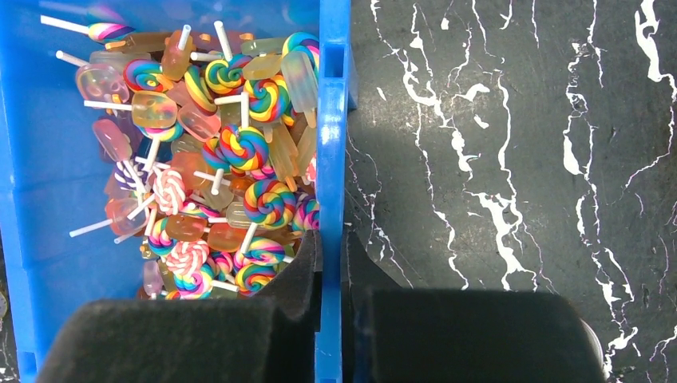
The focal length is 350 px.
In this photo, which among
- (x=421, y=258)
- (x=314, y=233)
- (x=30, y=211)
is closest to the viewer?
(x=314, y=233)

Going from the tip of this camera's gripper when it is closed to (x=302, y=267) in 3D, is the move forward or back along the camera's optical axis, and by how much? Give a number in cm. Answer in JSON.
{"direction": "back", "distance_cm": 4.9}

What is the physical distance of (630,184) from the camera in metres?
0.229

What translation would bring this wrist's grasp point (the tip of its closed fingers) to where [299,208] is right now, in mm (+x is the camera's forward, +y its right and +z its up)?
(46, -20, 11)

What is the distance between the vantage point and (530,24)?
21.9cm

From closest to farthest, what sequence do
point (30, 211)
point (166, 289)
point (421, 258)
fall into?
point (30, 211) → point (166, 289) → point (421, 258)

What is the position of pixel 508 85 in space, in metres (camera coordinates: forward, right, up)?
(0.226, 0.111, 0.072)

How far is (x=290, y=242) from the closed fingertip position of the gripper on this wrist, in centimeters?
5.8

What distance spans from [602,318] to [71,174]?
0.349m

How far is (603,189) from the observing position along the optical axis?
231 mm

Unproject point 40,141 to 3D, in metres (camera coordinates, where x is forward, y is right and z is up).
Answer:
(0.164, -0.143, 0.026)

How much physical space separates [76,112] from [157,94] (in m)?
0.046

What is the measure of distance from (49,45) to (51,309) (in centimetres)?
12.9

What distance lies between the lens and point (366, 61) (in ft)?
0.760

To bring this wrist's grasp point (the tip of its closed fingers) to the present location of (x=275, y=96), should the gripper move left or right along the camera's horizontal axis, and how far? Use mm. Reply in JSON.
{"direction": "left", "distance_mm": 30}

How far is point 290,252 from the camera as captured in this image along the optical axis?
0.199 metres

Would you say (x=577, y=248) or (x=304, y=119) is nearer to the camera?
(x=304, y=119)

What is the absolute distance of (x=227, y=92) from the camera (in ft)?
0.589

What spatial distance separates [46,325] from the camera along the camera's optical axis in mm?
169

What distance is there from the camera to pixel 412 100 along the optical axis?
0.766ft

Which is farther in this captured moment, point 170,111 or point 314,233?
point 170,111

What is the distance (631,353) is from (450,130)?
0.684ft

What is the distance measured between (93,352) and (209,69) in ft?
0.561

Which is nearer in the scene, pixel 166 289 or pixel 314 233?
pixel 314 233

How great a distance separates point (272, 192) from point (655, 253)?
10.24 inches

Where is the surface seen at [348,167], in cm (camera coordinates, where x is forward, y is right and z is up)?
(24.5, 0.7, 1.9)

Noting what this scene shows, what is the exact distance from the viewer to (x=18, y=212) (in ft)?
0.514
